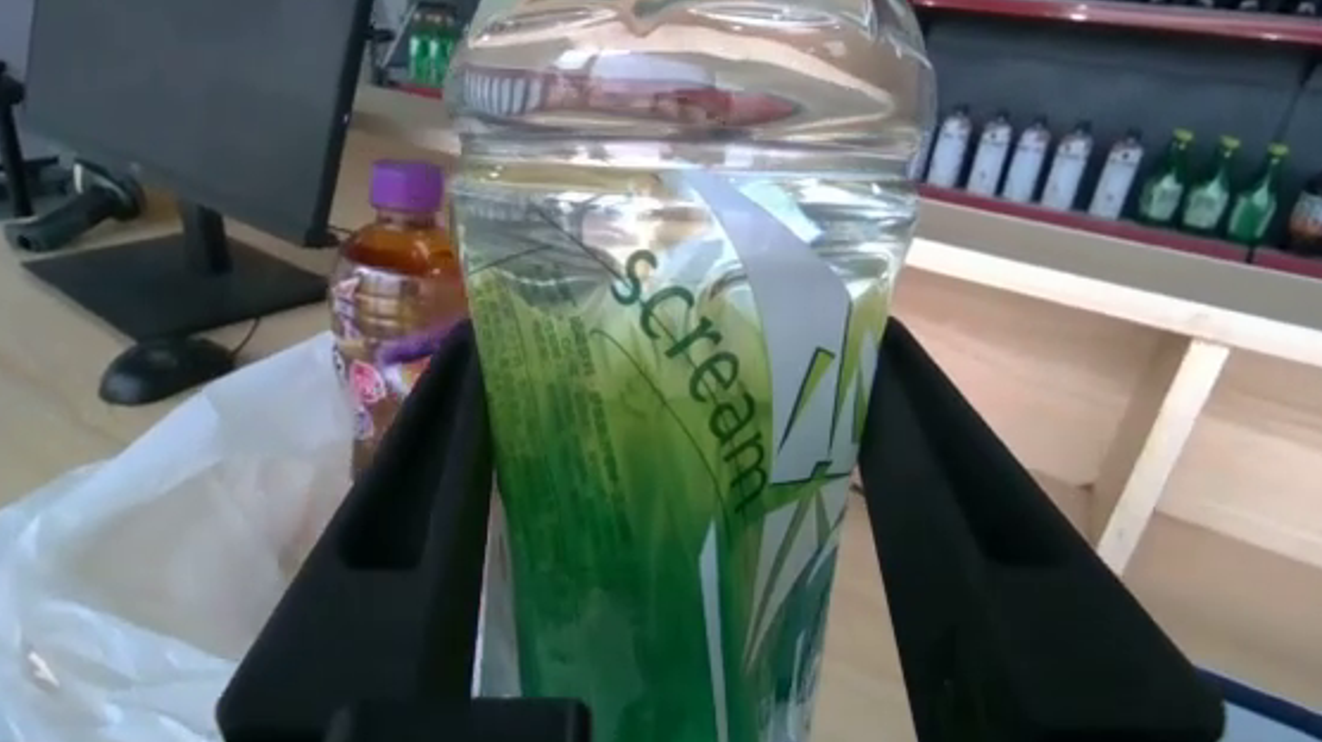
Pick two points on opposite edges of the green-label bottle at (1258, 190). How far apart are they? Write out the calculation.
True size ≈ 21.6 cm
Endpoints: (1244, 244), (1272, 143)
Size in pixels = √((1272 - 1244)² + (244 - 143)²) = 105 px
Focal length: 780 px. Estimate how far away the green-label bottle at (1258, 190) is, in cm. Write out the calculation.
Depth = focal length × true size / size in pixels = 780 × 21.6 / 105 = 160.5 cm
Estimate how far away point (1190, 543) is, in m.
0.511
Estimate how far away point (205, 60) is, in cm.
62.0
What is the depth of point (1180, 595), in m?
0.464
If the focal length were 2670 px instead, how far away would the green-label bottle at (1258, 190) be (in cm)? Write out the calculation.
Depth = focal length × true size / size in pixels = 2670 × 21.6 / 105 = 549.3 cm
